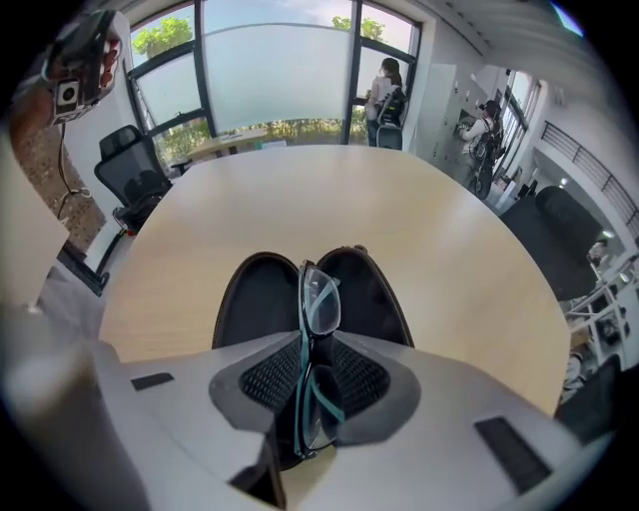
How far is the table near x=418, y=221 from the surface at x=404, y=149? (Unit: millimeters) Roughly 2454 mm
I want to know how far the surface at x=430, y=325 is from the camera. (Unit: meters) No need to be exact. Roughly 0.13 m
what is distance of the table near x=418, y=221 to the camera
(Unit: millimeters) Roughly 244 mm
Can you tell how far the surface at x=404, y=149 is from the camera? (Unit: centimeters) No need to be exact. Roughly 178 cm
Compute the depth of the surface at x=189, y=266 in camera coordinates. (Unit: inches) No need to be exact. Roughly 7 in
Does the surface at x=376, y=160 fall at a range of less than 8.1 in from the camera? No
